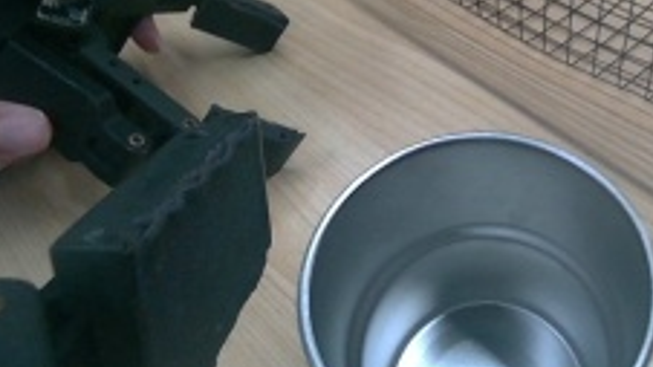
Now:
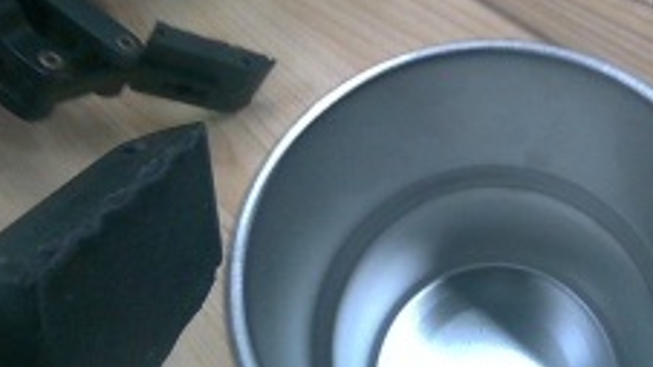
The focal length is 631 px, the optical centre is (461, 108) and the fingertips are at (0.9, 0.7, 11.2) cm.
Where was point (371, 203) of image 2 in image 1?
[392, 250]
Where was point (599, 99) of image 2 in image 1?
[559, 174]
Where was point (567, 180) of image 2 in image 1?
[538, 233]
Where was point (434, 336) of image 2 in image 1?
[438, 361]
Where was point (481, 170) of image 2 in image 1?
[475, 226]
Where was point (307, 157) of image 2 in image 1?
[347, 217]
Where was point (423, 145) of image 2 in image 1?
[432, 208]
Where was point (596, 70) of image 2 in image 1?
[555, 154]
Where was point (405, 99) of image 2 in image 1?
[419, 174]
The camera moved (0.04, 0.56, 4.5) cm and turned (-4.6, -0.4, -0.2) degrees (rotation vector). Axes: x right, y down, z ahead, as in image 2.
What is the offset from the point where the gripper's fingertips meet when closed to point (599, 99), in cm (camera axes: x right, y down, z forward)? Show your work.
In image 1: (559, 174)
Lens distortion: small
Without the rotation = (559, 174) rotated by (4.6, 0.4, 0.2) degrees = (563, 123)
Disparity in x = 563 - 599 = -36 px
Pixels from centre = 563 - 461 = 102 px
Depth = (focal length × move right - pixels from centre × move ahead) / disparity = (631 × 0.04 - 102 × 4.5) / (-36) = (25.24 - 459) / (-36) = -433.76 / (-36) = 12.0 cm
Right of the camera = (x - centre x) × depth / focal length = (599 - 461) × 12.0 / 631 = 2.6 cm
Down from the camera = (y - centre y) × depth / focal length = (99 - 108) × 12.0 / 631 = -0.2 cm
Offset = (right, down, depth) - fingertips = (2.6, -0.2, 12.0) - (0.9, 0.7, 11.2) = (1.7, -0.9, 0.8) cm
Between the fingers? maybe
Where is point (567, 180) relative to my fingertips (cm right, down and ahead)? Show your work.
In image 1: (538, 233)
Lens distortion: small
Without the rotation = (538, 233) rotated by (4.6, 0.4, 0.2) degrees = (541, 181)
Disparity in x = 541 - 567 = -26 px
Pixels from centre = 541 - 461 = 80 px
Depth = (focal length × move right - pixels from centre × move ahead) / disparity = (631 × 0.04 - 80 × 4.5) / (-26) = (25.24 - 360) / (-26) = -334.76 / (-26) = 12.9 cm
Right of the camera = (x - centre x) × depth / focal length = (567 - 461) × 12.9 / 631 = 2.2 cm
Down from the camera = (y - centre y) × depth / focal length = (180 - 108) × 12.9 / 631 = 1.5 cm
Offset = (right, down, depth) - fingertips = (2.2, 1.5, 12.9) - (0.9, 0.7, 11.2) = (1.3, 0.8, 1.7) cm
Between the fingers? maybe
